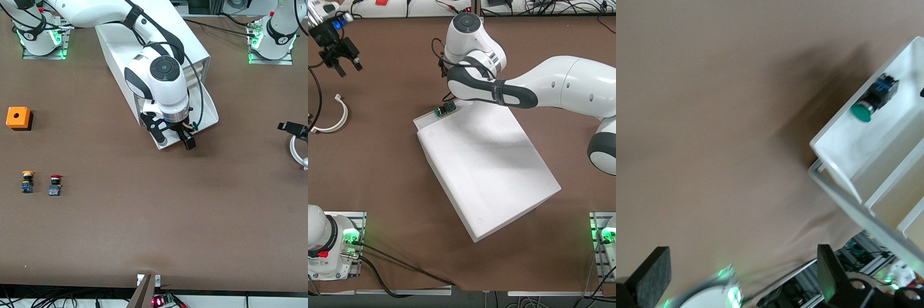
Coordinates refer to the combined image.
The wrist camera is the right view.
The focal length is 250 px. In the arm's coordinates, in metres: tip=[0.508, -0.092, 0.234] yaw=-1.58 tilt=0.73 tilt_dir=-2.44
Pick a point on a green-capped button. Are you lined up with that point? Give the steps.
Green-capped button: at (873, 101)
Where the gripper would land if lowered straight down: (662, 115)
Gap right in the image ≈ 0.294 m
Gap up in the image ≈ -0.008 m, after correcting for the viewing angle (in raw pixels, the point is above the landing spot)
Image right, in the arm's axes = (cos(yaw), sin(yaw)) = (cos(-1.58), sin(-1.58)) = (-0.009, -1.000)
Image up, in the arm's axes = (-sin(yaw), cos(yaw)) = (1.000, -0.009)
Move = gap right × image right + gap up × image up = 0.294 × (-0.009, -1.000) + (-0.008) × (1.000, -0.009) = (-0.011, -0.294) m
Target = tip + move = (0.508, -0.092) + (-0.011, -0.294) = (0.497, -0.386) m
Length of the move = √((-0.011)² + (-0.294)²) = 0.294 m
Lined up (within 0.02 m)? 0.294 ≥ 0.02, so no
